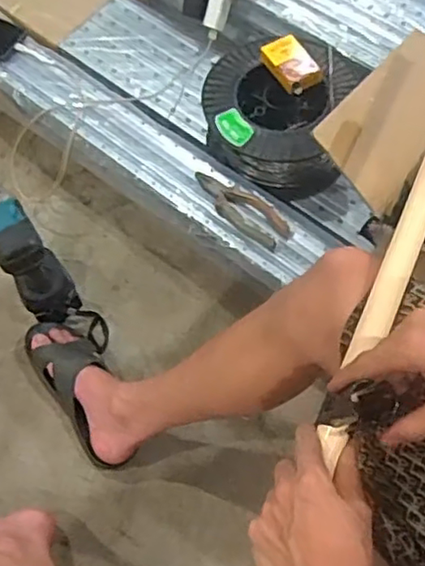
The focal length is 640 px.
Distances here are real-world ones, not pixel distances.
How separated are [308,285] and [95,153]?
517 mm

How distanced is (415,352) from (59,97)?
804 mm

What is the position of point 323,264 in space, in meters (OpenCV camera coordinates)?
(0.109, -0.016, 0.619)

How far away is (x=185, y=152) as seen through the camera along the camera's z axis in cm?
98.1

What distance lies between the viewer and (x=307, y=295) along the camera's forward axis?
24.43 inches

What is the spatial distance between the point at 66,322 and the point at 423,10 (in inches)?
33.11

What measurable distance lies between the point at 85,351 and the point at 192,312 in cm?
18.6

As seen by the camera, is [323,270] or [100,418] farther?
[100,418]

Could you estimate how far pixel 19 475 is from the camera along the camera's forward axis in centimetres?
92.8

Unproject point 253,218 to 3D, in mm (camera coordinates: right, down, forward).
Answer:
(60, -89, 913)

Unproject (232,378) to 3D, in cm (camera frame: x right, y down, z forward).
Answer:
(2.2, 10.6, 68.7)

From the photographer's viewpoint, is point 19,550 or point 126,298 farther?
point 126,298

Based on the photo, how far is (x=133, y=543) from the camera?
0.862 m

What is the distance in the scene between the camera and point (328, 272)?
60.9 centimetres

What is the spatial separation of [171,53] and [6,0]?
0.341 m

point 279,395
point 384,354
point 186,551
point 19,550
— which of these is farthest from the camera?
point 186,551

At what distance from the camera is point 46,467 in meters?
0.930

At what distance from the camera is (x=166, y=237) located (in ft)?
3.584

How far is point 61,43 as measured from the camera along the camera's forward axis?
3.946 ft

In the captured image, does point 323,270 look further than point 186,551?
No

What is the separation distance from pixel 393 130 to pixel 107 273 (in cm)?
51.5

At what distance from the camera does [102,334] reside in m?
1.015

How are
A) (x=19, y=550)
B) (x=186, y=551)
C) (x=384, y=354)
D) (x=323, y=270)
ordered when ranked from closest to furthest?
(x=384, y=354) < (x=323, y=270) < (x=19, y=550) < (x=186, y=551)
